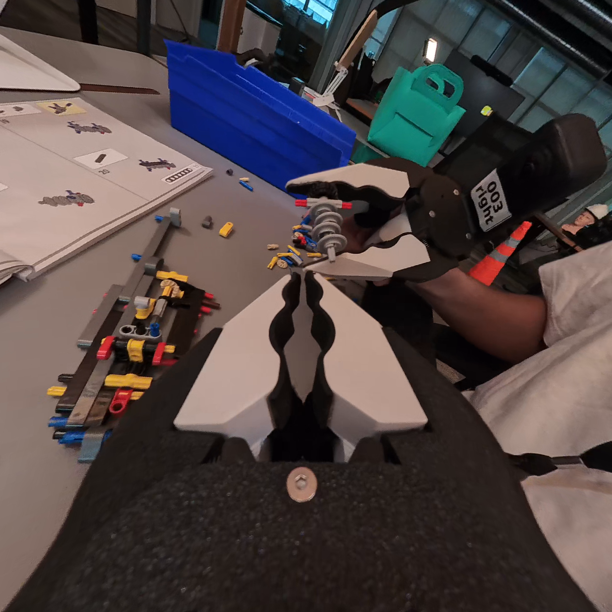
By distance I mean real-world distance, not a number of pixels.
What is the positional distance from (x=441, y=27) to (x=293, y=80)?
651.6 cm

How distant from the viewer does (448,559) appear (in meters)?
0.041

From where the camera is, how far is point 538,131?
0.157 metres

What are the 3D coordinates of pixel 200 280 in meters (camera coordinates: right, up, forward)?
(-0.100, 0.024, 0.242)

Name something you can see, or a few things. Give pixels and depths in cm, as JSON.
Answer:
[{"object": "partly built chassis", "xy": [132, 338], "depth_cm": 15.9}, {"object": "grey axle assembly", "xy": [326, 225], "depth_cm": 15.7}, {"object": "blue bin", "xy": [251, 116], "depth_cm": 37.4}, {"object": "open instruction booklet", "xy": [66, 185], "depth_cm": 24.0}]

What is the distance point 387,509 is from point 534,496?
0.221m

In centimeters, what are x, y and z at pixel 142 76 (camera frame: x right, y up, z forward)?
(-31.8, 44.5, 49.8)

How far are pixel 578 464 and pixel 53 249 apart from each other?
0.405 meters

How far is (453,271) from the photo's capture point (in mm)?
300

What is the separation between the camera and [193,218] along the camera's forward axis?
0.969 feet

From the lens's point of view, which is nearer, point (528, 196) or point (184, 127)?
point (528, 196)

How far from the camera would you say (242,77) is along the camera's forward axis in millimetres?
509

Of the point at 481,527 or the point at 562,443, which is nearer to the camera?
the point at 481,527

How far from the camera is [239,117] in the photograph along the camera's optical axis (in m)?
0.380

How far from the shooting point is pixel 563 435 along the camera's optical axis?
0.192 m

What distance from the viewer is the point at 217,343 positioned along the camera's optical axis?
0.089 metres

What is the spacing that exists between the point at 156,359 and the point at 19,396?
69 mm

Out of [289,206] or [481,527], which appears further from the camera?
[289,206]
